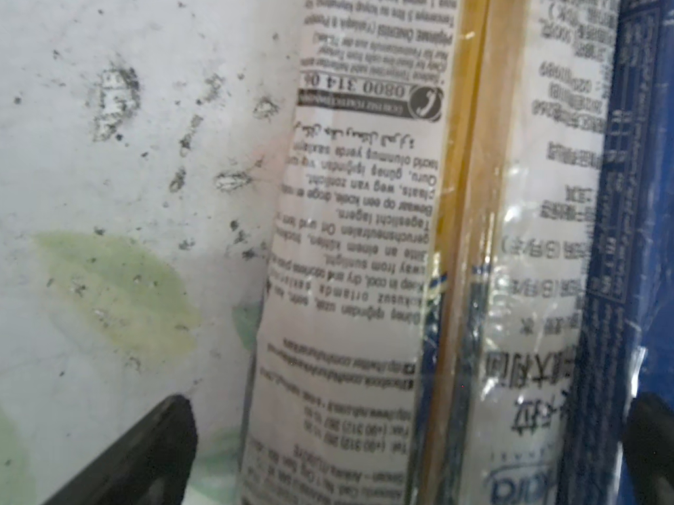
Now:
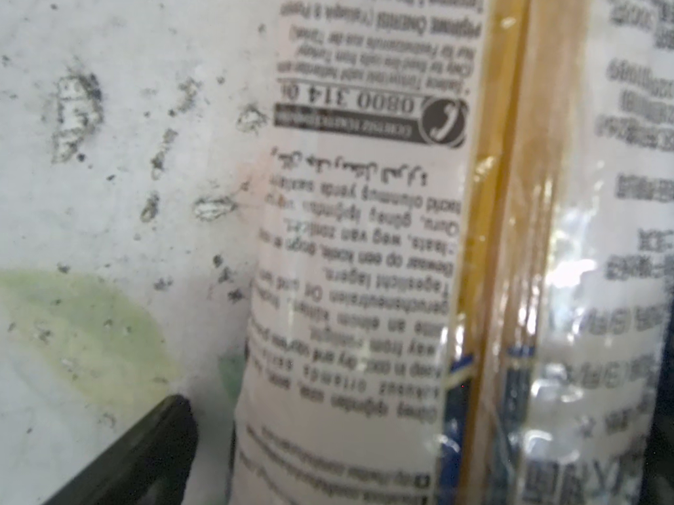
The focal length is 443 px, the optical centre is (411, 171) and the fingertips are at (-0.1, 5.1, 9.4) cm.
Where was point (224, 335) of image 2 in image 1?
[238, 288]
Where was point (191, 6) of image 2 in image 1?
[217, 16]
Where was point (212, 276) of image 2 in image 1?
[229, 238]
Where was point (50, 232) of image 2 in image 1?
[89, 200]
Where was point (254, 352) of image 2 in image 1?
[276, 283]
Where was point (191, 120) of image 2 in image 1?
[214, 108]
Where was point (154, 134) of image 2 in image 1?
[183, 119]
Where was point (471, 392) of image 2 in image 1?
[445, 302]
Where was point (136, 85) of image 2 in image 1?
[168, 78]
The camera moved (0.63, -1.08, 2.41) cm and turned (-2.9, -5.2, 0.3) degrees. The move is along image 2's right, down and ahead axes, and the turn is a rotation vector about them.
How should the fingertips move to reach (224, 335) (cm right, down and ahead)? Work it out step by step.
Same point in image 1: (238, 288)
Lens distortion: small
Corrected for the turn = (238, 288) rotated by (2.9, 5.2, -0.3) degrees = (285, 262)
Disparity in y = 262 - 335 = -73 px
Pixels from centre = 262 - 171 = 91 px
Depth = (focal length * move down - pixels from centre * move ahead) / disparity = (443 * (-1.08) - 91 * 2.41) / (-73) = (-478.44 - 219.31) / (-73) = -697.75 / (-73) = 9.6 cm
Right of the camera: about -4.0 cm
Down from the camera: about 3.3 cm
From the fingertips = (right, down, depth) - fingertips = (-4.0, 3.3, 9.6) - (-0.1, 5.1, 9.4) = (-3.9, -1.8, 0.2) cm
Between the fingers? maybe
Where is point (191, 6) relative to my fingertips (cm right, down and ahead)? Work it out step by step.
Same point in image 1: (217, 16)
Lens distortion: small
Corrected for the turn = (217, 16) rotated by (2.9, 5.2, -0.3) degrees = (259, -3)
Disparity in x = 259 - 191 = 68 px
Pixels from centre = 259 - 411 = -152 px
Depth = (focal length * move right - pixels from centre * move ahead) / disparity = (443 * 0.63 - (-152) * 2.41) / 68 = (279.09 - (-366.32)) / 68 = 645.41 / 68 = 9.5 cm
Right of the camera: about -4.7 cm
Down from the camera: about -3.3 cm
From the fingertips = (right, down, depth) - fingertips = (-4.7, -3.3, 9.5) - (-0.1, 5.1, 9.4) = (-4.6, -8.4, 0.1) cm
Between the fingers? no
